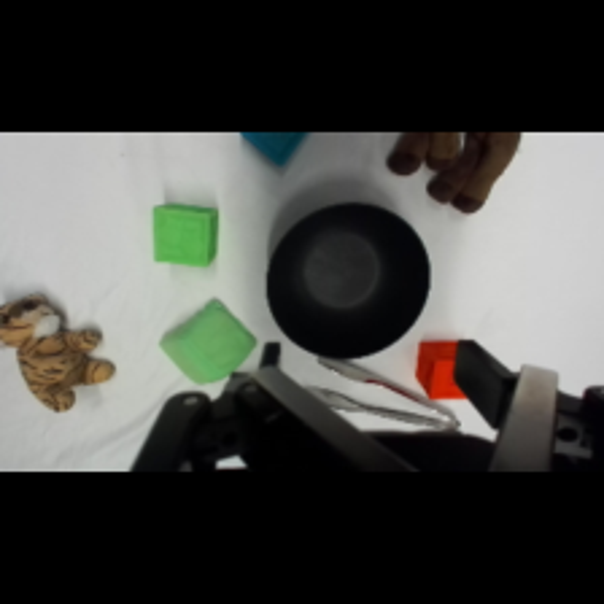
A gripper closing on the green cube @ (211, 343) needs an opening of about 9.2 centimeters.
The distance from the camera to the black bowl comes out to 40.7 centimeters.
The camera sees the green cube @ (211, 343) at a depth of 39.5 centimeters.
